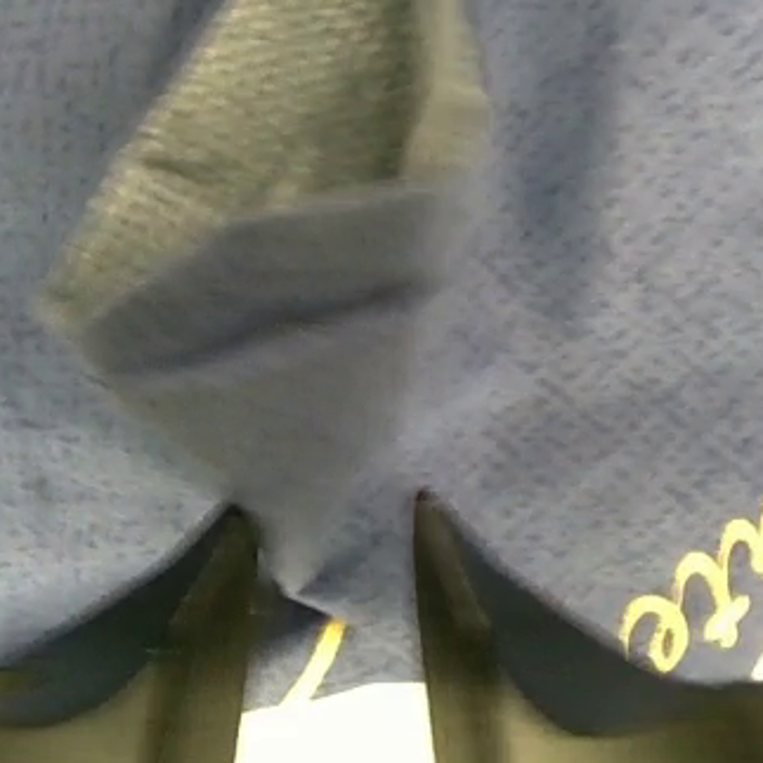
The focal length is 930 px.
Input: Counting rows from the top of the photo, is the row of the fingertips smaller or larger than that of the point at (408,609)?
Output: smaller
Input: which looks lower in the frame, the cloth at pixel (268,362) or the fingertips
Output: the fingertips
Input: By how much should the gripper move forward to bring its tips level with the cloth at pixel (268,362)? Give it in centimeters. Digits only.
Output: 3.5
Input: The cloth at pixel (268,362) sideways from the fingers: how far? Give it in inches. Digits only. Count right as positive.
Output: -0.4
